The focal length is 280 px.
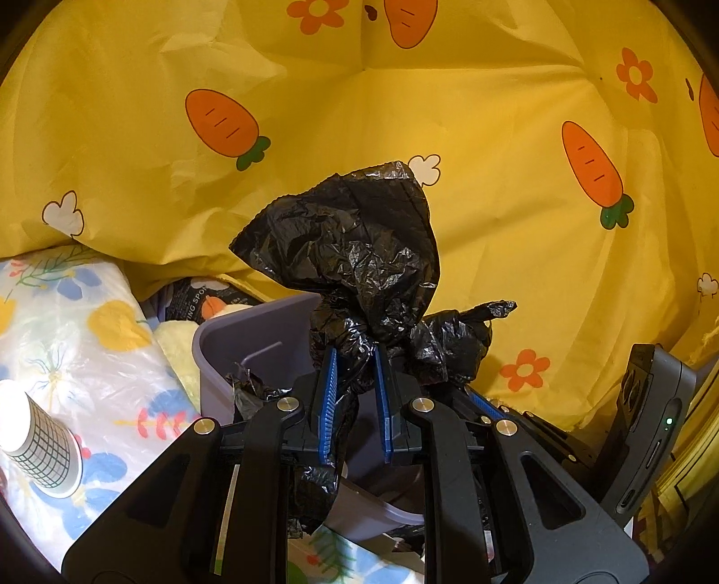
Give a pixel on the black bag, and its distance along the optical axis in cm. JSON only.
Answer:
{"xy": [355, 256], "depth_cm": 11.3}

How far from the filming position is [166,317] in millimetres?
412

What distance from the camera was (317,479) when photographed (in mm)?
87

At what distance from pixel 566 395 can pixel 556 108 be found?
1.467 feet

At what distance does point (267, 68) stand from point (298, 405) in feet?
1.354

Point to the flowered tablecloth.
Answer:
(81, 351)

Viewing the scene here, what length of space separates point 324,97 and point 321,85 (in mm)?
24

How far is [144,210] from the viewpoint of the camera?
0.281 metres

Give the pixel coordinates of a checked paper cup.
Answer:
(41, 440)

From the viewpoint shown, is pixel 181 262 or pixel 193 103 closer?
pixel 193 103

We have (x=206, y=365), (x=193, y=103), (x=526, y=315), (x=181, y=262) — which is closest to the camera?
(x=206, y=365)

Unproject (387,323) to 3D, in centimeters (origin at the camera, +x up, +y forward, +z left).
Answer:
(-1.6, 11.9, -1.4)

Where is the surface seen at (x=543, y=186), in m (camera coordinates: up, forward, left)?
(0.138, 0.296, -0.260)

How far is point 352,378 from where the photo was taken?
0.363 feet

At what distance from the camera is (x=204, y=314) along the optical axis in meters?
0.359

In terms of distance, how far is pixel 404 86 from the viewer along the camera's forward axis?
0.345m

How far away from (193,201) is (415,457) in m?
0.430

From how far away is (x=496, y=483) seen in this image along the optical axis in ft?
0.160

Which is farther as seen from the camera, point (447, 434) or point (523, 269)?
point (523, 269)

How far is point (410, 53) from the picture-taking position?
0.299 metres
